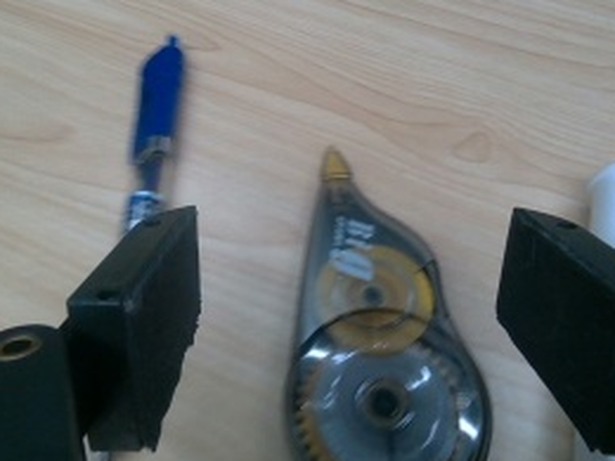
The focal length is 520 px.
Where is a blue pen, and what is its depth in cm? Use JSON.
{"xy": [162, 67], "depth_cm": 18.4}
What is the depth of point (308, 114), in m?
0.184
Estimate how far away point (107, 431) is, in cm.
7.3
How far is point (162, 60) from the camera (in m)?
0.186
